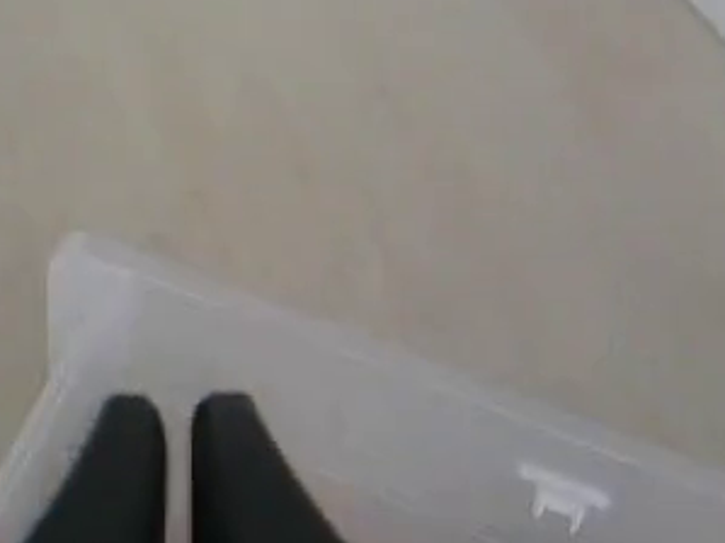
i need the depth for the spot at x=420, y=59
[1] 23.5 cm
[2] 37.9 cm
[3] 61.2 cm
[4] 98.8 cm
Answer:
3
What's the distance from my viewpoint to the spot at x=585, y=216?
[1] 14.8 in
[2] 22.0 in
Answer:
2
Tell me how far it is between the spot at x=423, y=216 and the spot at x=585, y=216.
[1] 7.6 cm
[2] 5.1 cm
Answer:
1
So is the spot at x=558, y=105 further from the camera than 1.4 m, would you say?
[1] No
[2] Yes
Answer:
1
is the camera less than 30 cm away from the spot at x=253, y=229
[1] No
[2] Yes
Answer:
1
